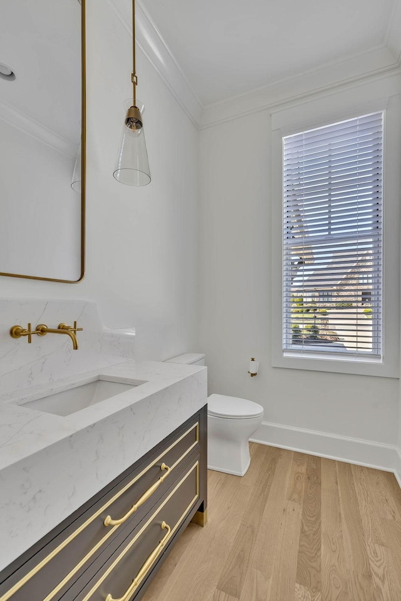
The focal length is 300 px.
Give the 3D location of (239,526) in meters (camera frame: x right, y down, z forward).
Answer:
(0.20, 1.14, 1.50)

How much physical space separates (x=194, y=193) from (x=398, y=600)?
2.71 meters

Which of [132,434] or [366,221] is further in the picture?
[366,221]

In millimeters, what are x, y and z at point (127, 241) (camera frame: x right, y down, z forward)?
(-439, -352, 1799)

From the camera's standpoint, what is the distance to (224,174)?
8.59 ft

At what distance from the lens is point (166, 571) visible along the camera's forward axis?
125cm

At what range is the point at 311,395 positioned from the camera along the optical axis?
2.27 meters

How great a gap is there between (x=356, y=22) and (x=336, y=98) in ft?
1.37

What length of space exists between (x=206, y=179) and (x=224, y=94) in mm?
678

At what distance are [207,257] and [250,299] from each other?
0.55 metres

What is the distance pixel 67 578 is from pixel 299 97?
117 inches

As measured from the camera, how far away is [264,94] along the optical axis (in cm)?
244

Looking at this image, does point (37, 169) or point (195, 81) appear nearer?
point (37, 169)

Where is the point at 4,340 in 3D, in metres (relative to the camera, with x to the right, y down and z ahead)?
(-0.72, 0.15, 1.09)

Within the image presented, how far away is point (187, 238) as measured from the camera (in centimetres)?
253

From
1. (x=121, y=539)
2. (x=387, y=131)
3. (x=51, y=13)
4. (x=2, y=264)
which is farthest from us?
(x=387, y=131)

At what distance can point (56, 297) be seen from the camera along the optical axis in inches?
52.9

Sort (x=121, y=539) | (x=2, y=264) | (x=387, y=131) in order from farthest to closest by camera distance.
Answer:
(x=387, y=131)
(x=2, y=264)
(x=121, y=539)

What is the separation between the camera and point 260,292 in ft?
8.05

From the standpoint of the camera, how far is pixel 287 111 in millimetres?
2365

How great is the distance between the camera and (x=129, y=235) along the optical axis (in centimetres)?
182

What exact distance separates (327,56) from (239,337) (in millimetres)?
2178

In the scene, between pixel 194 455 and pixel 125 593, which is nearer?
pixel 125 593
